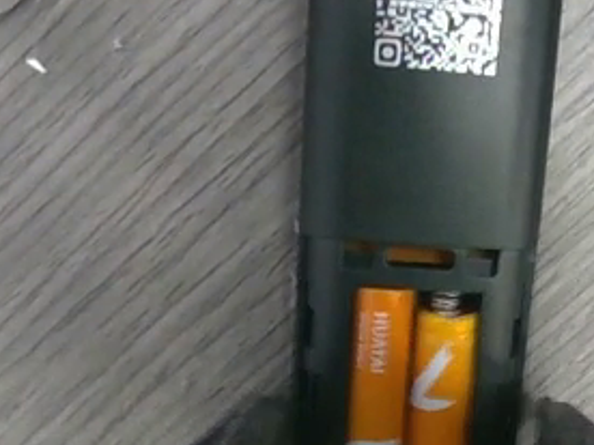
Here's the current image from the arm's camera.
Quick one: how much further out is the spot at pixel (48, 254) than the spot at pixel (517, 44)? About 0.9 inches
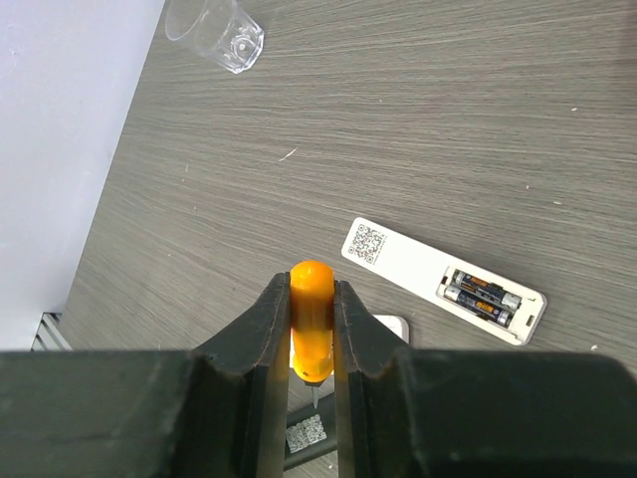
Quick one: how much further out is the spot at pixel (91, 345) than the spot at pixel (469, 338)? About 12.9 inches
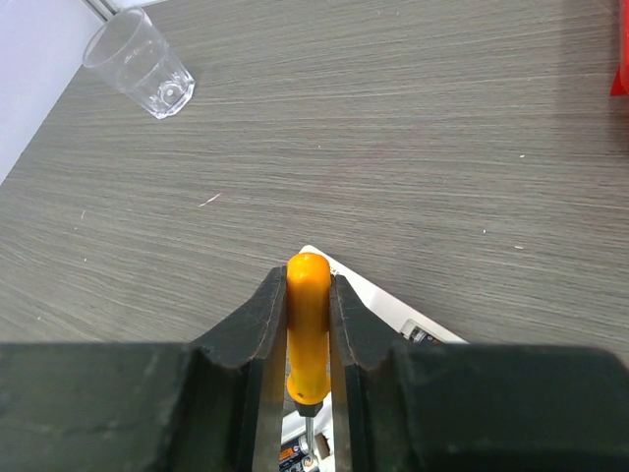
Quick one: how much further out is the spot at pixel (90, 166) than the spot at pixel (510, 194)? About 9.2 inches
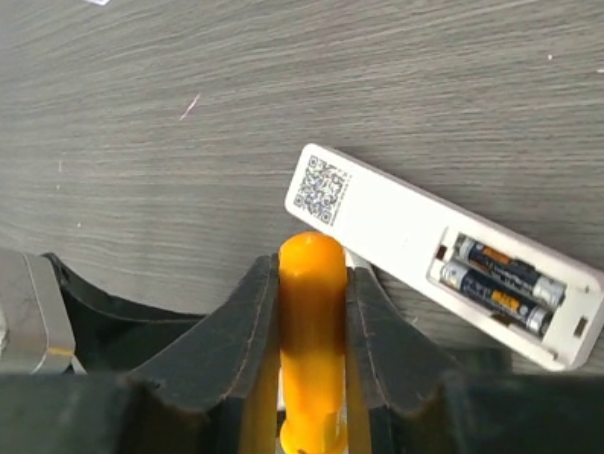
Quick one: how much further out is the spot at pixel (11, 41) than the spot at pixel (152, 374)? About 21.4 inches
